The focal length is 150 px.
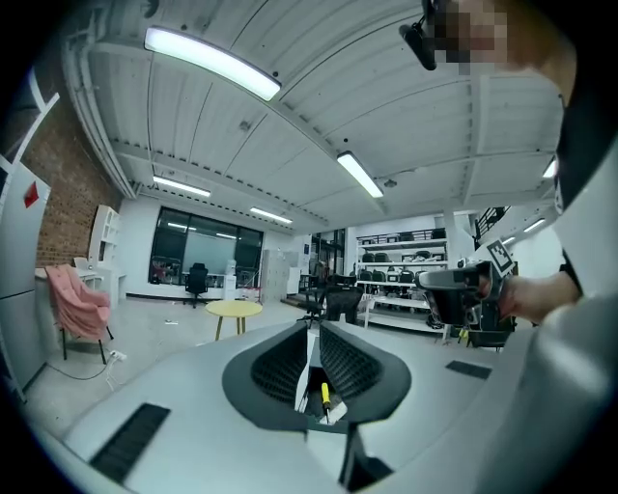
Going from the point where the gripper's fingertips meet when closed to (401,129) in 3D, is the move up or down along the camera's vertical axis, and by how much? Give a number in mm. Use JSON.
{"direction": "up", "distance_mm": 1572}

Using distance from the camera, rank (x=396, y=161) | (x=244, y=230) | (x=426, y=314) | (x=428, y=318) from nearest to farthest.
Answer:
(x=396, y=161)
(x=428, y=318)
(x=426, y=314)
(x=244, y=230)

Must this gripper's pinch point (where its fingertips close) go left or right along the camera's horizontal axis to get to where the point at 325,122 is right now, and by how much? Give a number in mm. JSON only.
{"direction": "right", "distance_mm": 176}

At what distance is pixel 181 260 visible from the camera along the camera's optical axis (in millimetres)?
3498

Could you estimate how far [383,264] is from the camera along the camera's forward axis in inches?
121.15

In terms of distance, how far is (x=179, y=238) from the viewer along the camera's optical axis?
349.1 centimetres

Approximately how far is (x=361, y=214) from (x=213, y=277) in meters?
5.052

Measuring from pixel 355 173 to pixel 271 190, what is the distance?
2.075m

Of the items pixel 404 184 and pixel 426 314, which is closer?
pixel 404 184

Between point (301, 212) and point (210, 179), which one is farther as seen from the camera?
point (301, 212)

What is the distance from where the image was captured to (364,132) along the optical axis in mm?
1534

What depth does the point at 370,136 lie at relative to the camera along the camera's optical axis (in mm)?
1580

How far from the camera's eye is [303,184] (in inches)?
115.93

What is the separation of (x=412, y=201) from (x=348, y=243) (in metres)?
3.036

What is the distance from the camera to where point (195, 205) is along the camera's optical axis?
3770mm

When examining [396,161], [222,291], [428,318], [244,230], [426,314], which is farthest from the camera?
[244,230]

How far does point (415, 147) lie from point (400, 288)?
376.5cm

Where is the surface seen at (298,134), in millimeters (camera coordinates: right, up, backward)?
(-138, 1319, -1419)

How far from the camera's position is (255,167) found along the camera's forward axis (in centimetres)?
240.4

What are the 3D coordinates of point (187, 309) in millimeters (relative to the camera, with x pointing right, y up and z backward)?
(-2979, -1456, -2769)

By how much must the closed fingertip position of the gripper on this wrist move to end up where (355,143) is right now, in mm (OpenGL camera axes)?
(621, 1544, -1626)

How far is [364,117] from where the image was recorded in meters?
1.312

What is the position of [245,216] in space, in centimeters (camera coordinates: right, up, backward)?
(-234.5, 118.0, -493.4)

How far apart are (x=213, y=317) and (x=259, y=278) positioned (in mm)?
2606

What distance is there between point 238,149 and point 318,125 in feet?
4.302

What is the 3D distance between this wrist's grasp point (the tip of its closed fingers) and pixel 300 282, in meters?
6.286
